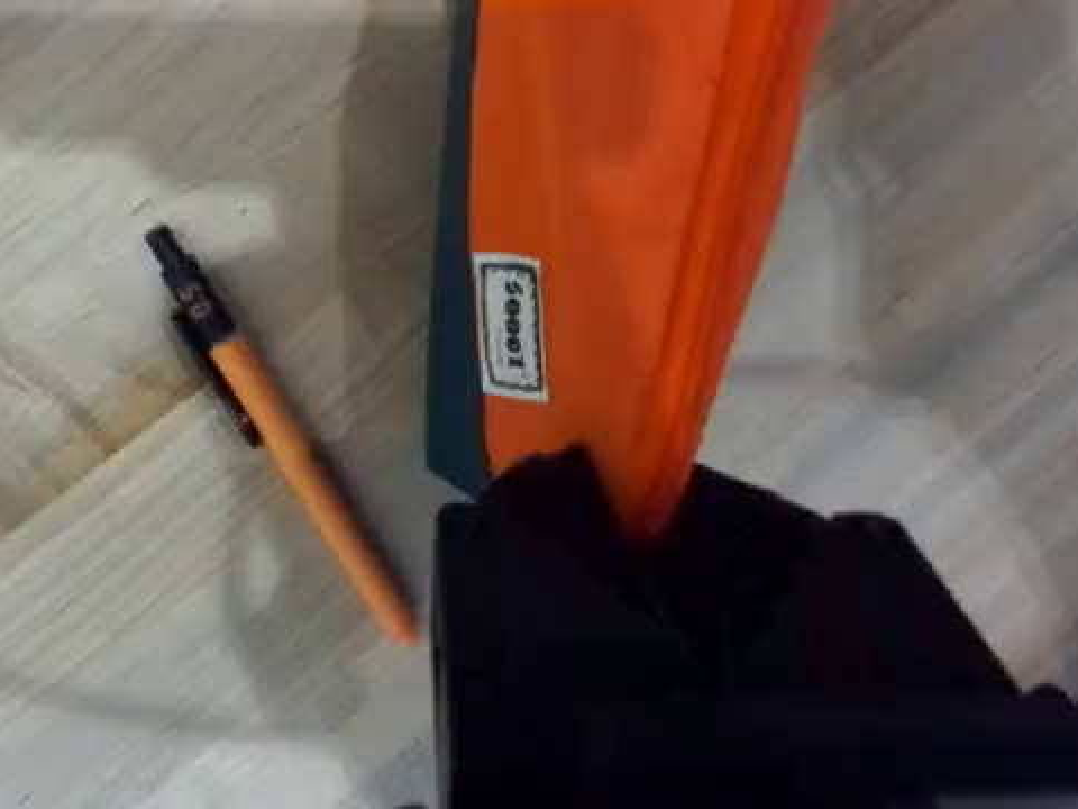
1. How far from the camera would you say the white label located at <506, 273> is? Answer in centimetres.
19.3 centimetres
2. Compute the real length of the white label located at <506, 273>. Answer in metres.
0.033 metres
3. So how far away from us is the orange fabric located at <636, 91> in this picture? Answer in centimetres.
16.5 centimetres
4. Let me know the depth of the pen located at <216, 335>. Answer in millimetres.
219 millimetres
